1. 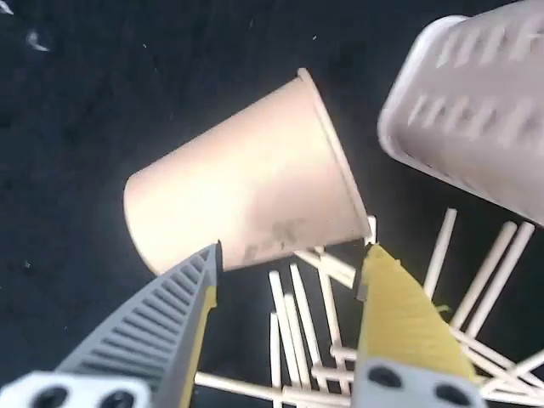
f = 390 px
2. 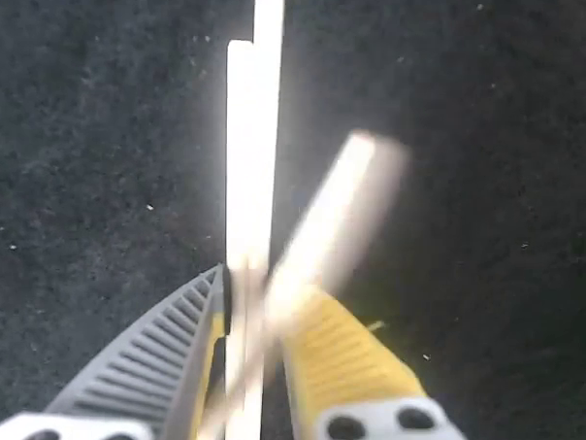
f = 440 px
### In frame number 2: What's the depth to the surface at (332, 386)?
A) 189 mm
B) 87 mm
B

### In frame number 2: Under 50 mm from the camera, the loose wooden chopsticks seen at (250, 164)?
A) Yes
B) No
B

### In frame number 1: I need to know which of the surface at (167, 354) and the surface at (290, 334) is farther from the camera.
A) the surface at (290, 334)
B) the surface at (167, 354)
A

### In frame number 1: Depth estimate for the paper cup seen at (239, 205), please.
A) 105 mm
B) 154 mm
B

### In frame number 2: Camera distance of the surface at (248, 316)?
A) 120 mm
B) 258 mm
A

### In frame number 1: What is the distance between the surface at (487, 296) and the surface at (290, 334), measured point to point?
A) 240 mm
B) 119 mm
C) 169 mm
B

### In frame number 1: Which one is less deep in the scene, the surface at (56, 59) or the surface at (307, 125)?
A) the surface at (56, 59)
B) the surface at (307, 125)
B

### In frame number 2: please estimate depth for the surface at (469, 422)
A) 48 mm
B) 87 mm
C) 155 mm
C

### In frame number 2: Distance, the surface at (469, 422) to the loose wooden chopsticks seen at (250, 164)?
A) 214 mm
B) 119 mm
B

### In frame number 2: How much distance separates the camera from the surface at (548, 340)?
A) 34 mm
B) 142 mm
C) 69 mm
B

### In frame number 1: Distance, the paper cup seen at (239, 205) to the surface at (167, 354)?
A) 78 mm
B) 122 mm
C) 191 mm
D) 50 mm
A

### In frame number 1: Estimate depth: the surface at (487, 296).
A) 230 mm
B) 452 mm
A

